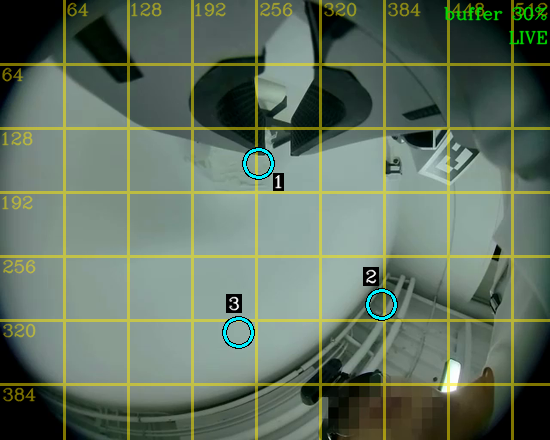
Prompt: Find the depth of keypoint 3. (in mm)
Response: 350 millimetres

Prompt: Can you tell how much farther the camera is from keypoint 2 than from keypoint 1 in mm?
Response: 1107 millimetres

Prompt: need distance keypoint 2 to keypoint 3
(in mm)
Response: 1972 millimetres

